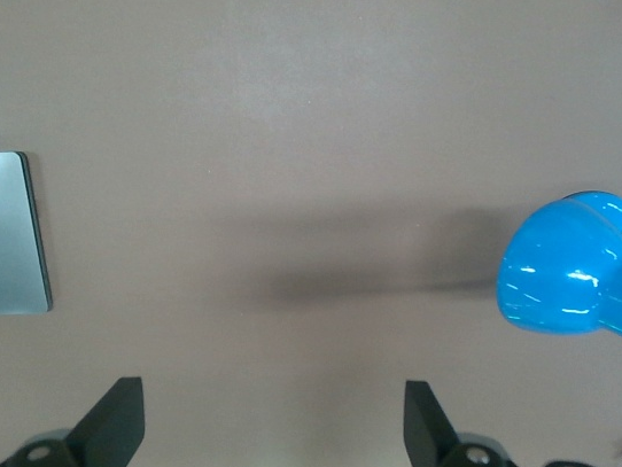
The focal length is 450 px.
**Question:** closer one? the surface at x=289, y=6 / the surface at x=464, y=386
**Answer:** surface at x=289, y=6

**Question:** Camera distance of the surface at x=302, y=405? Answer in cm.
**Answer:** 61.9

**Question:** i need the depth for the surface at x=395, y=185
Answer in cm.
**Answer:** 54.7

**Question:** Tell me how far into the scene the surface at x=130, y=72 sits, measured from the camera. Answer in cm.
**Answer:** 52.1

